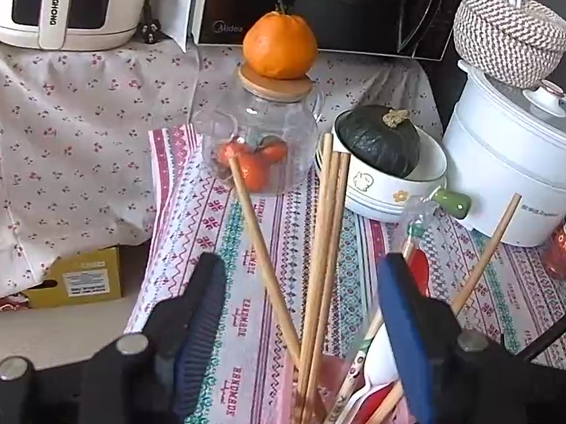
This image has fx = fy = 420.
Q: Is the pixel column number of the dark green squash lower than that of the image's centre column?
A: no
Q: Suppose the right side of the image were blacked out. Would the dark green squash be hidden?
A: yes
